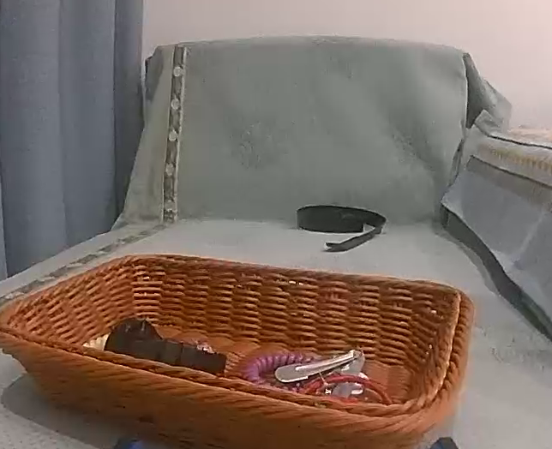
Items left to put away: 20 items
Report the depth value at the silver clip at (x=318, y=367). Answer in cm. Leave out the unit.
30.8
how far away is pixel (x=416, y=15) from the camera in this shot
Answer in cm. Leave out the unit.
130.3
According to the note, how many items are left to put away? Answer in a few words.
20 items
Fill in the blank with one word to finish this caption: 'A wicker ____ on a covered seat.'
Basket
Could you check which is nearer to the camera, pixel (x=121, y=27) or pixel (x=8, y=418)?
pixel (x=8, y=418)
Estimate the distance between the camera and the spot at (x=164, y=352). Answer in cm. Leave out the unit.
26.8
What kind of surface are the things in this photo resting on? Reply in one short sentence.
They are on a seat or sofa covered with pale grey-green fabric.
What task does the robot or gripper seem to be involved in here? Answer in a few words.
Sorting small accessories
